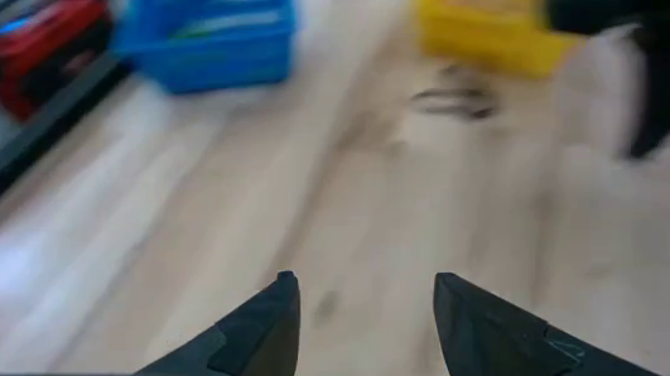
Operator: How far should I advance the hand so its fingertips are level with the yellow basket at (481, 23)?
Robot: 0.291m
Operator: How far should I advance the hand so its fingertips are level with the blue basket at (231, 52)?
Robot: 0.278m
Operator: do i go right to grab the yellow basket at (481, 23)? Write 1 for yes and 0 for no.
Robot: 1
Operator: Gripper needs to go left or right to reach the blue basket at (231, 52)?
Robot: left
